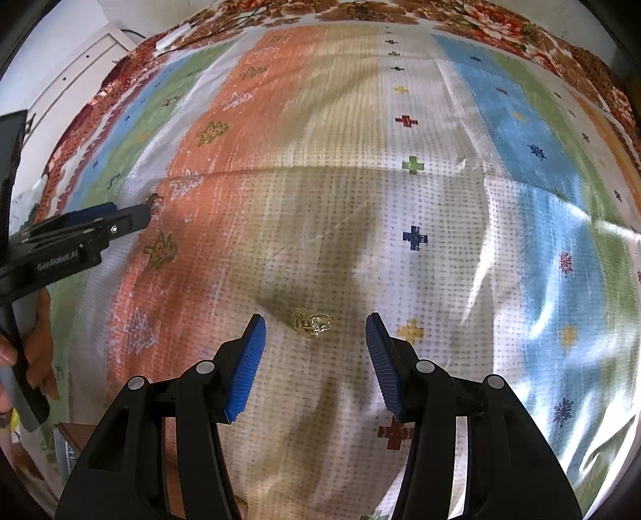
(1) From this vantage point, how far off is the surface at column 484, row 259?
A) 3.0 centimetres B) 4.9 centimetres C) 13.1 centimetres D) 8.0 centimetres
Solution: C
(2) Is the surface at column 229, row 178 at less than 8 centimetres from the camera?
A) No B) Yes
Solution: A
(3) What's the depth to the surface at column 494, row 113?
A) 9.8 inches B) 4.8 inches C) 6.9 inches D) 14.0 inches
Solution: C
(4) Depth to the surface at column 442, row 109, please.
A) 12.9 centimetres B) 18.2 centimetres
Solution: B
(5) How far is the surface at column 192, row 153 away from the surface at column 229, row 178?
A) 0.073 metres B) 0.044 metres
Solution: A
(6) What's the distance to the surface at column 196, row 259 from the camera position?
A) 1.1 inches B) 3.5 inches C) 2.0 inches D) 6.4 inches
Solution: D
